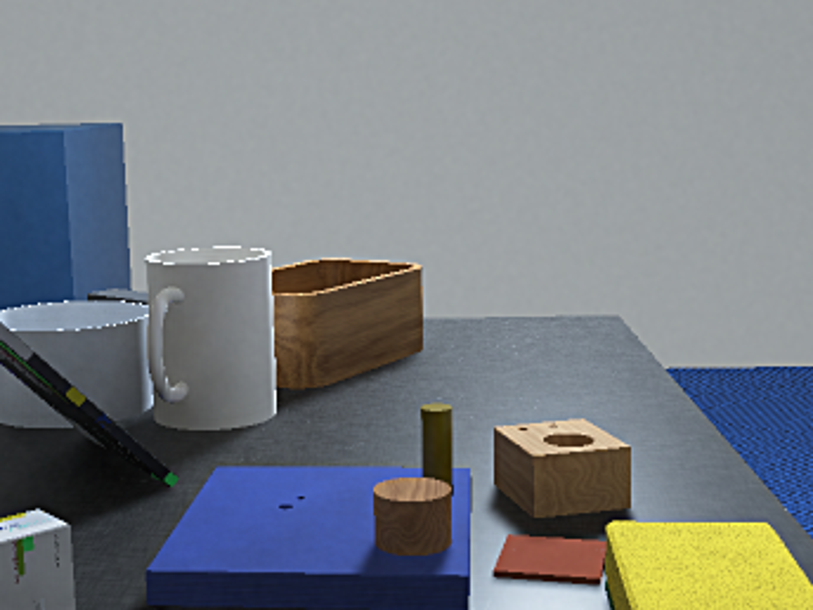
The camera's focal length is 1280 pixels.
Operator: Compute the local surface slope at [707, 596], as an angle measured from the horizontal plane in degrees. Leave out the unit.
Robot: 0
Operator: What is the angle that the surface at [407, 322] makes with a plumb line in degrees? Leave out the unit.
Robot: 0
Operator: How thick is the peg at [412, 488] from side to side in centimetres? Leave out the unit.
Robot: 3.6
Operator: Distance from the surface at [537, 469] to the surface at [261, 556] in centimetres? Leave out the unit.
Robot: 16.5
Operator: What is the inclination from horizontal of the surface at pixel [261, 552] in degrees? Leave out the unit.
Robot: 0
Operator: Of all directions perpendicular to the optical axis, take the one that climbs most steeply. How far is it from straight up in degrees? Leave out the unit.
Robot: 10
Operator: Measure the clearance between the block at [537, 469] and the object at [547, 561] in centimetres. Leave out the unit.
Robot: 3.6
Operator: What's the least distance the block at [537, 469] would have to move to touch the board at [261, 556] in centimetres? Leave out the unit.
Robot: 1.9
